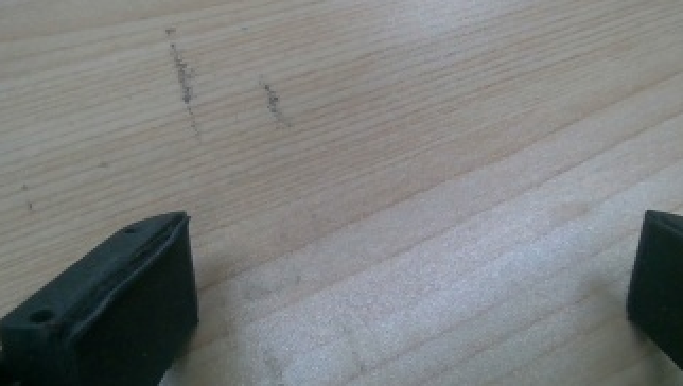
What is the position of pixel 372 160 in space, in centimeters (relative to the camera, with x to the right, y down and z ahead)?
(0.8, -0.8, 11.3)

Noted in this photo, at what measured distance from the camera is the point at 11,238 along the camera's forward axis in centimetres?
10.8

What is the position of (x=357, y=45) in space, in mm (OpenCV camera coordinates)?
(5, -42, 131)

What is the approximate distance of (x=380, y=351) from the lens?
9.2 cm

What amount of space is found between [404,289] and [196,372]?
0.150 feet

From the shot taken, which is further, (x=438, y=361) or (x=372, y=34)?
(x=372, y=34)

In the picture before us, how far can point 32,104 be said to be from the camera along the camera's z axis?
126 mm

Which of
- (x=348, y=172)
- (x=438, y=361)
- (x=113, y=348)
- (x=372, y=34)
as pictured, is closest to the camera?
(x=113, y=348)

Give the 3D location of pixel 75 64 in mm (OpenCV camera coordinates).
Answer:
(-74, -36, 131)

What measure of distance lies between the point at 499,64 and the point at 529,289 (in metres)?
0.06

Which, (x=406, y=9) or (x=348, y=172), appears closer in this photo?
(x=348, y=172)

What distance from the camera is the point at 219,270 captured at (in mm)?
102

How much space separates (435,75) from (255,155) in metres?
0.05

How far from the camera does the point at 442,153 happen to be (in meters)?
0.11

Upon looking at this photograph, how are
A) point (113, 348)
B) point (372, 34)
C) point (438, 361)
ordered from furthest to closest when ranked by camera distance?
point (372, 34) > point (438, 361) > point (113, 348)

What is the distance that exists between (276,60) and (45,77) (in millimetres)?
64

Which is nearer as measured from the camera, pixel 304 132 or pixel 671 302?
pixel 671 302

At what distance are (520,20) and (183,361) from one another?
0.13 m

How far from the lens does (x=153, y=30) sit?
136mm

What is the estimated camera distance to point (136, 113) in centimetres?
12.3

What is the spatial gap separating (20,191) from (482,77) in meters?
0.12

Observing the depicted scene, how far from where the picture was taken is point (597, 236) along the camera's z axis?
0.10 m

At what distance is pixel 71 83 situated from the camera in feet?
0.42
